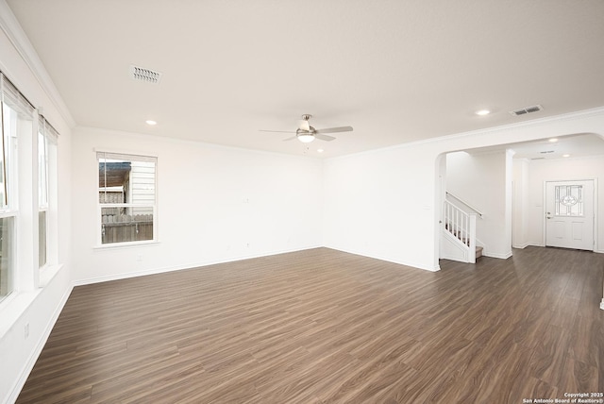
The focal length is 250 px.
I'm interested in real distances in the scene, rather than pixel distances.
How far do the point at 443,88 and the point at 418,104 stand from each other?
0.48m

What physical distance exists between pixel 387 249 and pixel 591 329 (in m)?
3.45

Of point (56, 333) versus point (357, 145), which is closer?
point (56, 333)

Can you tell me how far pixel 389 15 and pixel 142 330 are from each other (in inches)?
152

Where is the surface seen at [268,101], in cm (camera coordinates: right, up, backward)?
(-43, 129, -319)

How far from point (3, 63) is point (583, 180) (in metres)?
11.5

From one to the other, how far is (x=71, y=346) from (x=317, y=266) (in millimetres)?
4054

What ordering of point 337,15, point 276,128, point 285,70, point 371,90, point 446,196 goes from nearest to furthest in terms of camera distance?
point 337,15 < point 285,70 < point 371,90 < point 276,128 < point 446,196

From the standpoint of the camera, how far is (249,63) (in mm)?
2326

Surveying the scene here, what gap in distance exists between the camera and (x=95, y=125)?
4.27 meters

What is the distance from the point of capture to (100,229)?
4516 millimetres

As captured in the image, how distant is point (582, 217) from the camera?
23.5 feet

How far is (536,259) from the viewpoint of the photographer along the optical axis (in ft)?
20.5

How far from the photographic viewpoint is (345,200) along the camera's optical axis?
7.21 metres

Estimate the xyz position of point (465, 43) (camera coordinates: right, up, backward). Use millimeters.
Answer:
(1310, 1264, -1985)

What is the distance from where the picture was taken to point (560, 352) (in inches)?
96.7

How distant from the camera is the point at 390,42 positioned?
1985 millimetres

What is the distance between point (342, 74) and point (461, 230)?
5.58 metres

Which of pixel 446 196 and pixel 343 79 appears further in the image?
pixel 446 196

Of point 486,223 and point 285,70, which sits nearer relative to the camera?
point 285,70

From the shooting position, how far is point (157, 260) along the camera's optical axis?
16.5 feet

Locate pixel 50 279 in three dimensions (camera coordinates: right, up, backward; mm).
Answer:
(-2828, -875, -2791)

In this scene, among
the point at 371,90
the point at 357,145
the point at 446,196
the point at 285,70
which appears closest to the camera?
the point at 285,70
